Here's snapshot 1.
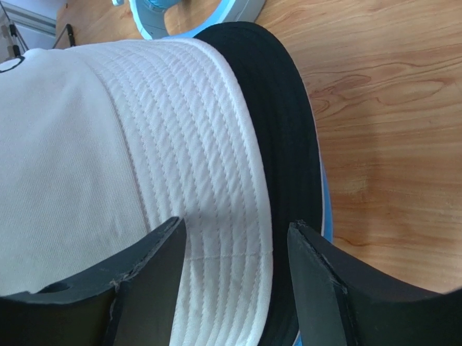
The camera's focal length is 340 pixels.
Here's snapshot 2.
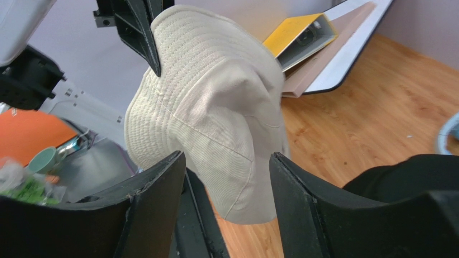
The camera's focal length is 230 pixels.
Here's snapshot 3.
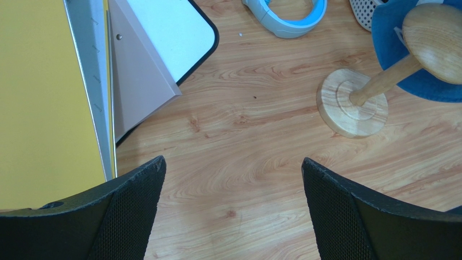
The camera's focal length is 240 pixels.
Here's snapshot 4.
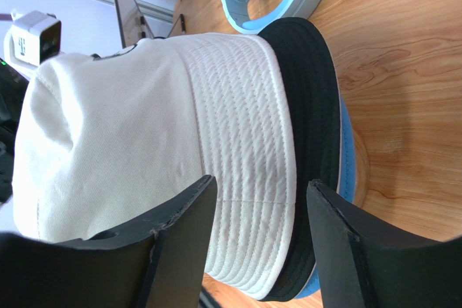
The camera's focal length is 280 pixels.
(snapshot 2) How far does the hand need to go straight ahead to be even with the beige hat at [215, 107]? 56 mm.
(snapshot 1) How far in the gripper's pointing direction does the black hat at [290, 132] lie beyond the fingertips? 40 mm.
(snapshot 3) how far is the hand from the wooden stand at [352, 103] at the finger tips 411 mm.
